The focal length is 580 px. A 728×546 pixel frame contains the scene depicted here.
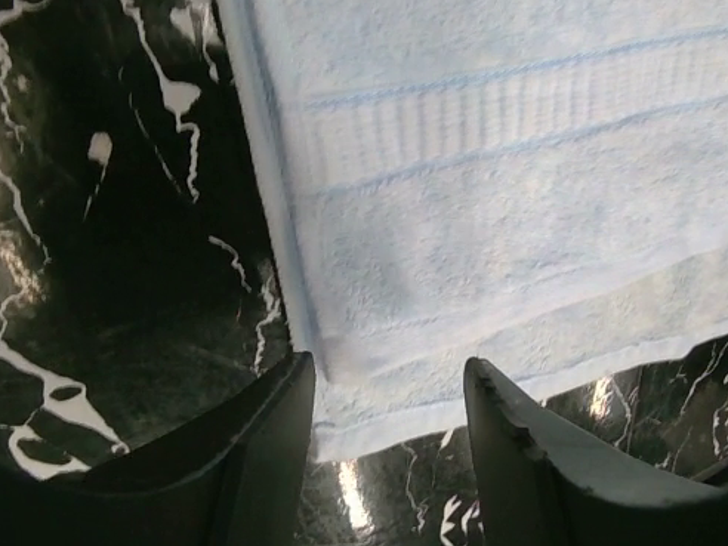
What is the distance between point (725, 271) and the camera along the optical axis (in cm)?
24.1

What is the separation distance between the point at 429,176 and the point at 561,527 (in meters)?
0.113

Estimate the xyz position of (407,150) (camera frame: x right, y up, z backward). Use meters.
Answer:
(0.012, 0.033, -0.155)

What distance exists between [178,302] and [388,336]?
0.064 meters

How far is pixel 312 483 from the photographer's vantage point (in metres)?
0.202

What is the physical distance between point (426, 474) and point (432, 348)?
64 millimetres

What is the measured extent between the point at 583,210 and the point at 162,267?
0.439 ft

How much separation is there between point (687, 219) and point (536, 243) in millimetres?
72

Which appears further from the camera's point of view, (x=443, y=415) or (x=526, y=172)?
(x=443, y=415)

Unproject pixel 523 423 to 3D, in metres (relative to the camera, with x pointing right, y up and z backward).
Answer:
(0.027, -0.025, -0.094)

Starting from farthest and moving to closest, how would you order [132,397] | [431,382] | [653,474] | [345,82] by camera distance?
[431,382]
[132,397]
[345,82]
[653,474]

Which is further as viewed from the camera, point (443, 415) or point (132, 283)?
point (443, 415)

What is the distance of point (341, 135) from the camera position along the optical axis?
5.68 inches

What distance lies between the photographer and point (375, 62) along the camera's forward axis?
140 mm

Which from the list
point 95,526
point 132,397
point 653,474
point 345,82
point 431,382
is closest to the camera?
point 95,526

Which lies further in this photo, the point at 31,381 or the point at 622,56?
the point at 622,56

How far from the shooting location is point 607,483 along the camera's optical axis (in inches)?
2.64

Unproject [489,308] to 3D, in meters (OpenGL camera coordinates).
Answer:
(0.043, -0.012, -0.195)

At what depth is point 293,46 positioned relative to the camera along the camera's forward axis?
130 millimetres

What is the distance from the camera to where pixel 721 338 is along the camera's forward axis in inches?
10.70

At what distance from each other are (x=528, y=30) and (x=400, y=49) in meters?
0.038

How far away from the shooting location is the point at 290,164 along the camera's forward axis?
142 millimetres

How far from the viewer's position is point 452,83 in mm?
151
